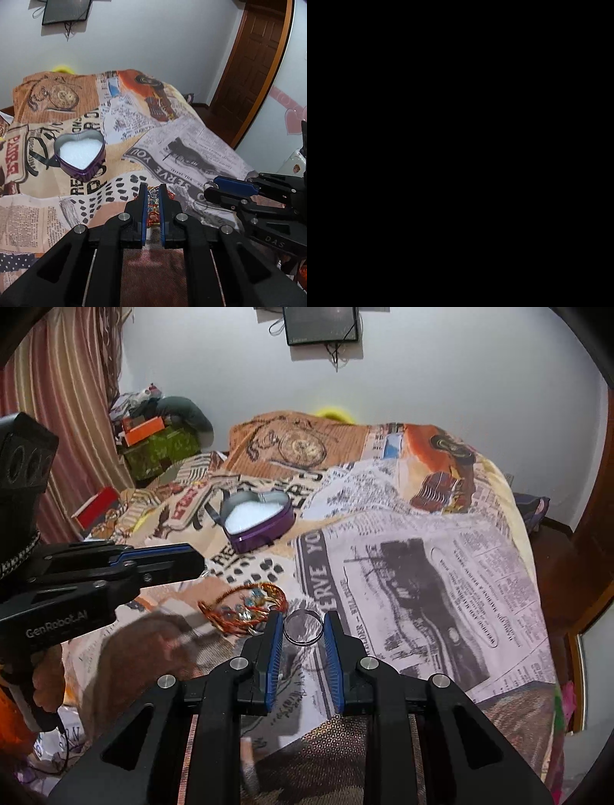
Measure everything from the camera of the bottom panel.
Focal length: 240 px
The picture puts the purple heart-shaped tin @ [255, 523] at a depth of thirty centimetres.
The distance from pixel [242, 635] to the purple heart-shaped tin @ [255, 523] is seventeen centimetres.
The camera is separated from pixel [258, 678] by seven centimetres.
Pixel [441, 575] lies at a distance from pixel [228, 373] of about one hundred sixty-seven centimetres.
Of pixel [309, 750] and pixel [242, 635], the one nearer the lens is pixel [309, 750].
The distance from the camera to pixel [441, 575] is twenty-one centimetres.
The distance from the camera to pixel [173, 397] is one hundred seventeen centimetres.
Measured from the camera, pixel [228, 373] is one hundred fifteen centimetres away.
